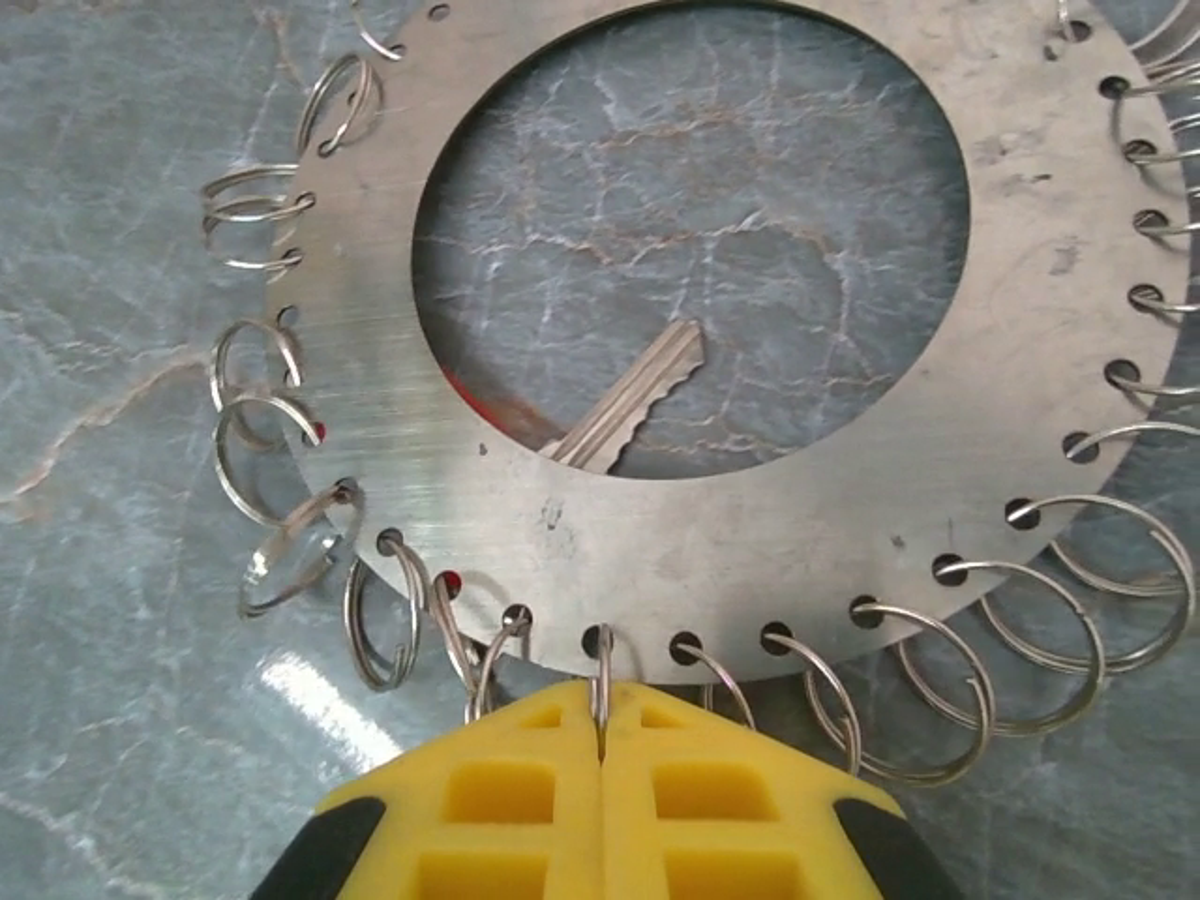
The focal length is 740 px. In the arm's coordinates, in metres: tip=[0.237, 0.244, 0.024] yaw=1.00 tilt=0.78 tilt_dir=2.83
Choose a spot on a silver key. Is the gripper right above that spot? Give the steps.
Silver key: pixel (593, 445)
Going straight down, the gripper lands at: (628, 714)
Offset right in the picture ≈ -0.005 m
Offset up in the picture ≈ 0.039 m
Picture right, in the arm's axes = (cos(yaw), sin(yaw)) = (cos(1.00), sin(1.00)) = (0.540, 0.841)
Picture up, in the arm's axes = (-sin(yaw), cos(yaw)) = (-0.841, 0.540)
Move = offset right · picture right + offset up · picture up = -0.005 · (0.540, 0.841) + 0.039 · (-0.841, 0.540) = (-0.035, 0.017) m
Target = tip + move = (0.237, 0.244) + (-0.035, 0.017) = (0.202, 0.261) m
Length of the move = √((-0.035)² + 0.017²) = 0.039 m
Lined up (within 0.02 m)? 0.039 ≥ 0.02, so no
